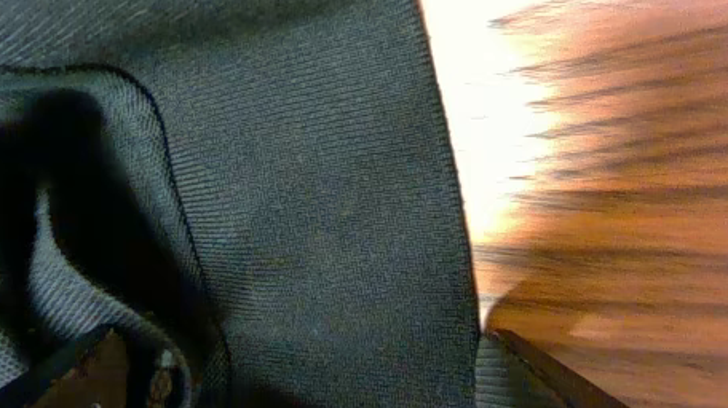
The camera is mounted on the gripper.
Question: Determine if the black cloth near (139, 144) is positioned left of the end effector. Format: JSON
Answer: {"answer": true}

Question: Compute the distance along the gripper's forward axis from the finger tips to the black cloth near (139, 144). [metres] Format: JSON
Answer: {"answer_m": 0.025}

